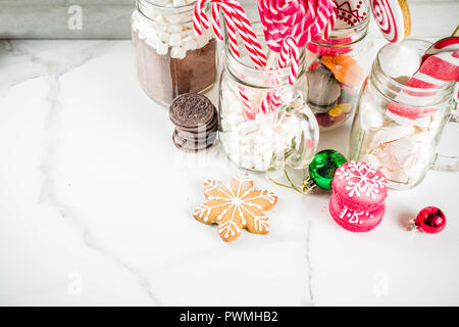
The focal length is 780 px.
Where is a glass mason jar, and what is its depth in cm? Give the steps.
Pixel: (263, 118)
Opposite edges: (227, 46), (292, 167)
Size in pixels = sqrt((292 - 227)**2 + (167 - 46)**2) = 137 px
Physical size ~ 12.6 cm
Depth = focal length * physical size / size in pixels = 780 * 12.6 / 137 = 71.7 cm
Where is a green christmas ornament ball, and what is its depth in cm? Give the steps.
Pixel: (325, 168)
Opposite edges: (315, 183), (335, 151)
Size in pixels = sqrt((335 - 315)**2 + (183 - 151)**2) = 38 px
Physical size ~ 3.5 cm
Depth = focal length * physical size / size in pixels = 780 * 3.5 / 38 = 71.8 cm
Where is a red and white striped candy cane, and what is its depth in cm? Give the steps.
Pixel: (283, 63)
Opposite edges: (268, 111), (294, 38)
Size in pixels = sqrt((294 - 268)**2 + (111 - 38)**2) = 77 px
Physical size ~ 6.6 cm
Depth = focal length * physical size / size in pixels = 780 * 6.6 / 77 = 66.9 cm
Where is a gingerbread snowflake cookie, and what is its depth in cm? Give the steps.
Pixel: (236, 206)
Opposite edges: (198, 206), (271, 207)
Size in pixels = sqrt((271 - 198)**2 + (207 - 206)**2) = 73 px
Physical size ~ 6.8 cm
Depth = focal length * physical size / size in pixels = 780 * 6.8 / 73 = 72.7 cm
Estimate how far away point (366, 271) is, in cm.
69.5
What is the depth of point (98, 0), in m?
0.83
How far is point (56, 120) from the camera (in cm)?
80.0
